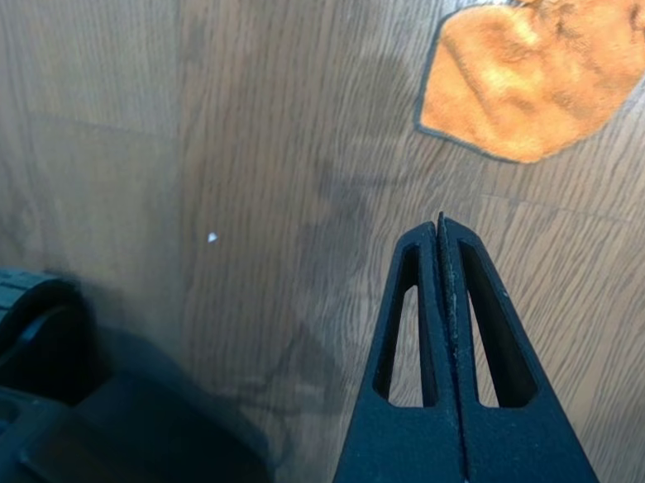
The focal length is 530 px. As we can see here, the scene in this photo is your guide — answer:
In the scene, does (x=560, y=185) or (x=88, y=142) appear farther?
(x=88, y=142)

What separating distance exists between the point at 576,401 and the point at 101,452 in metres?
0.413

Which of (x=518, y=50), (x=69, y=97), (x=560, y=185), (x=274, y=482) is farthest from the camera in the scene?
(x=274, y=482)

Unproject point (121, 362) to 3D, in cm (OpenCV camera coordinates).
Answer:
(-20.6, 12.4, 56.5)

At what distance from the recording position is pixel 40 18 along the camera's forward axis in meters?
0.437

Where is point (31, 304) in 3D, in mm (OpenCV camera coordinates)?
(-238, 52, 461)

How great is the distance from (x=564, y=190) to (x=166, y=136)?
1.082 ft

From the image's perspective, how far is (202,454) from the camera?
1.547 feet

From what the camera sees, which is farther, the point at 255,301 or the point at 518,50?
the point at 255,301

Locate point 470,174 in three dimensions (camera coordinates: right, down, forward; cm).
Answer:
(11.9, -5.5, 41.9)

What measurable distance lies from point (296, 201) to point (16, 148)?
0.244 m

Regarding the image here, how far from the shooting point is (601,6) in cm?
32.3

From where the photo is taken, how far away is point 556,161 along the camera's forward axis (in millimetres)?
402

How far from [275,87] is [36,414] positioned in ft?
0.917

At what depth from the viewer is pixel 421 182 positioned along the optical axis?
429 mm

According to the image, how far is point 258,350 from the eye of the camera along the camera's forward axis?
1.731ft

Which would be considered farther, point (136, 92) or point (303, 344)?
point (303, 344)

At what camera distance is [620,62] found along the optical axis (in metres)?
0.339

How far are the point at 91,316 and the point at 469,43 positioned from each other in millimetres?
434

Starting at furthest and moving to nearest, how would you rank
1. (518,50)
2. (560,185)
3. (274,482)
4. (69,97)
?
(274,482)
(69,97)
(560,185)
(518,50)

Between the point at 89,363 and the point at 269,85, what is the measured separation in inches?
13.05

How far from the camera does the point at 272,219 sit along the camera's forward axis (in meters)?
0.468

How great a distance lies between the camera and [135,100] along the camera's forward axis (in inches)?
17.66
